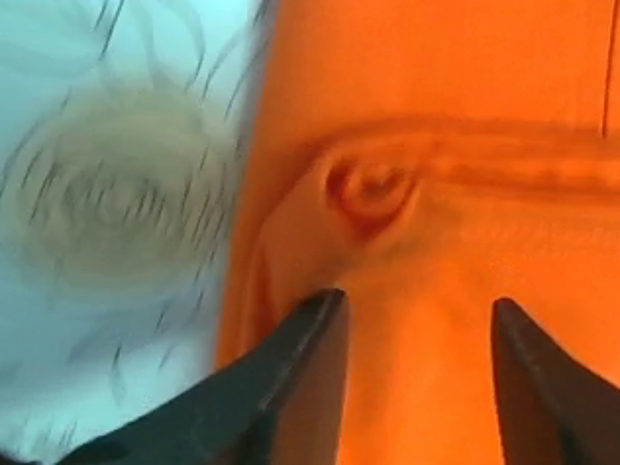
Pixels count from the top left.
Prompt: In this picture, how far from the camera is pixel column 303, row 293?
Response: 145 mm

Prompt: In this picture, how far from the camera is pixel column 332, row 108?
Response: 135 mm

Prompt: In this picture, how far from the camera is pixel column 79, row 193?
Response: 127 mm

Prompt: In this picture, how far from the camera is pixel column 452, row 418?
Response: 187 mm

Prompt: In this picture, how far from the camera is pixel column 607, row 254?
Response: 182 mm

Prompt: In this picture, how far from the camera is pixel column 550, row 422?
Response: 81 mm

